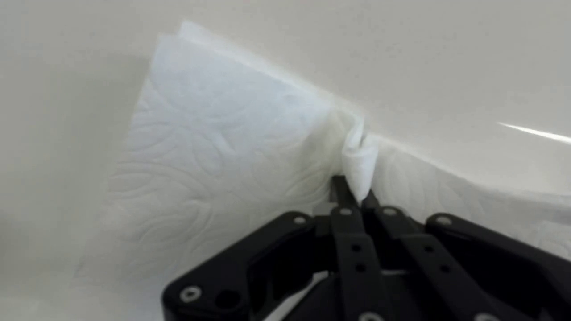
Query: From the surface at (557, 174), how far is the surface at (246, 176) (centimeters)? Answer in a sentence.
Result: The vector from the surface at (557, 174) to the surface at (246, 176) has a length of 16.4 cm.
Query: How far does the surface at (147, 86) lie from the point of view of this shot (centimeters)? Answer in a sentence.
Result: Along the camera's viewing axis, the surface at (147, 86) is 16.3 cm out.
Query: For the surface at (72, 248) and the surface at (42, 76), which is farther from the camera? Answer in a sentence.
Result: Of the surface at (72, 248) and the surface at (42, 76), the one with the larger depth is the surface at (72, 248).
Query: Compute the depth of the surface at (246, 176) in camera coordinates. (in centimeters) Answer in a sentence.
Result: The distance from the camera to the surface at (246, 176) comes out to 17.6 cm.
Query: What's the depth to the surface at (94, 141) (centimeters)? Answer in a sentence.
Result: The surface at (94, 141) sits 16.7 cm from the camera.
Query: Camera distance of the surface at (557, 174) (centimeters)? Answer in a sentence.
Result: As far as I can tell, the surface at (557, 174) is 17.2 cm from the camera.
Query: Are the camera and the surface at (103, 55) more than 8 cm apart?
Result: yep
